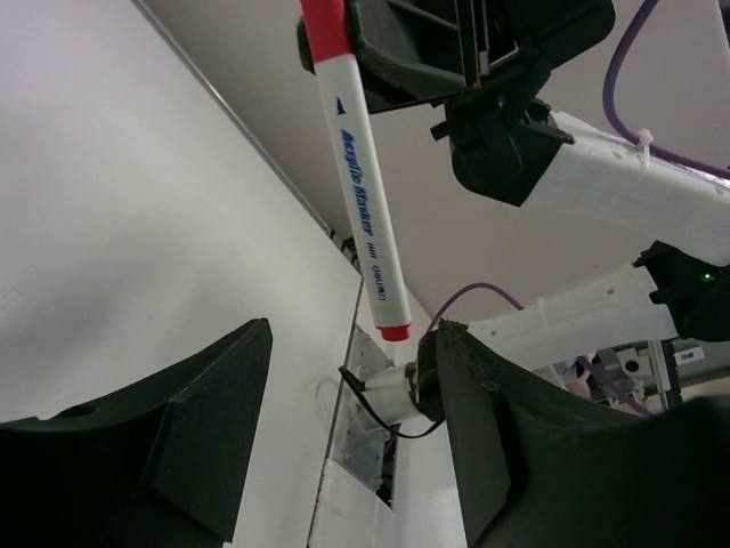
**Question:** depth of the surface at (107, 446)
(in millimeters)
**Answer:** 60 mm or so.

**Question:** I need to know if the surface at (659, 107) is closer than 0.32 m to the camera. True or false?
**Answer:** False.

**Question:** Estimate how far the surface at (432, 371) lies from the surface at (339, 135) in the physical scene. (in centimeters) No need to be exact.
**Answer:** Close to 40 cm.

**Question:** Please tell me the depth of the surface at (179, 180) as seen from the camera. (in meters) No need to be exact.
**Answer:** 0.46 m.

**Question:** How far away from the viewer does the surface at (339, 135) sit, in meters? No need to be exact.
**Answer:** Estimated at 0.13 m.

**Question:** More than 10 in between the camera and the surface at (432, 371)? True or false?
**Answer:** True.

